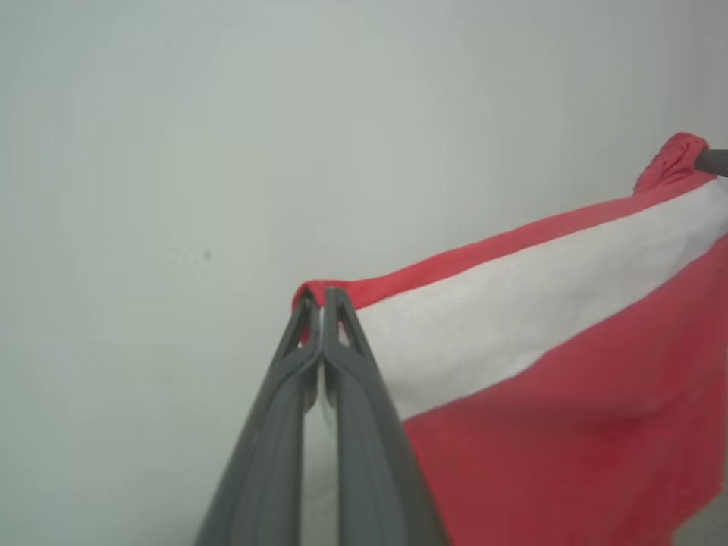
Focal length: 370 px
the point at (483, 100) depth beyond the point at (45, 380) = 21.8 cm
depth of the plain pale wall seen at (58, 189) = 30.7 cm
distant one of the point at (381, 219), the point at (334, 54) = the point at (381, 219)
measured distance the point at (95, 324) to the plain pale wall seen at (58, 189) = 13.6 cm
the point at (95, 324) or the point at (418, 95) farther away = the point at (418, 95)
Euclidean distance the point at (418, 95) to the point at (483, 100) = 11.4 cm
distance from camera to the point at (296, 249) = 44.4 cm
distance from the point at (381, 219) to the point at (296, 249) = 12.5 cm
